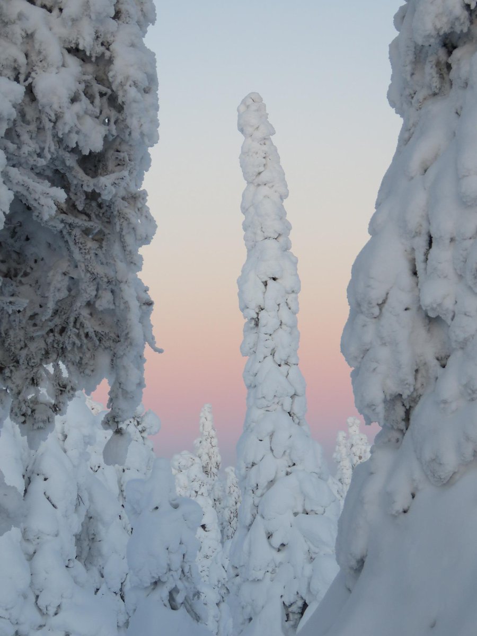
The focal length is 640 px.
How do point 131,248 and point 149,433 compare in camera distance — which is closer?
point 131,248

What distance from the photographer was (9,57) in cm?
376

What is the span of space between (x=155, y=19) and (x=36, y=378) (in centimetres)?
276

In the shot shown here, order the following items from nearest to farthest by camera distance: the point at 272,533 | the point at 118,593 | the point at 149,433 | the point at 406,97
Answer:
1. the point at 406,97
2. the point at 272,533
3. the point at 118,593
4. the point at 149,433

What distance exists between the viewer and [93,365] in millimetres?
4719

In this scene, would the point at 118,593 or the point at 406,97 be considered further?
the point at 118,593

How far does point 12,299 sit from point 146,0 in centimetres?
234

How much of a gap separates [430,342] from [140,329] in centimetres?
201

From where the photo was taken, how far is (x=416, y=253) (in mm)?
4535

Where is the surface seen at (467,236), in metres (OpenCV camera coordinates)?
(1.45, -0.52, 4.10)

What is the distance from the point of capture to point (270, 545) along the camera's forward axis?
500 inches

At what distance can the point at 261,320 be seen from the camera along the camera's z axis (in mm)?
14445

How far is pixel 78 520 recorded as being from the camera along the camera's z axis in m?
13.5

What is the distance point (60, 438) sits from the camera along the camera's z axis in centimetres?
1424

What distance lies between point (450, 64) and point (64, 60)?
2814 mm

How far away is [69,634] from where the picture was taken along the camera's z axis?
39.3 ft

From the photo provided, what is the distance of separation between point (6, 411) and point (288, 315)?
32.9 ft

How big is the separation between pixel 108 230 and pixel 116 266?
10.4 inches

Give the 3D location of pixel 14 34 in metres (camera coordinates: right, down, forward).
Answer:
(-1.32, -1.67, 3.80)

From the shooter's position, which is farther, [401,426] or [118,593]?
[118,593]

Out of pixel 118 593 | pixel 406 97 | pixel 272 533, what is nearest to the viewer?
pixel 406 97

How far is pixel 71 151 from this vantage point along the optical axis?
4203 mm

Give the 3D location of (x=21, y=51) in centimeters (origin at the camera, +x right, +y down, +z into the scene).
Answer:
(-129, -158, 383)
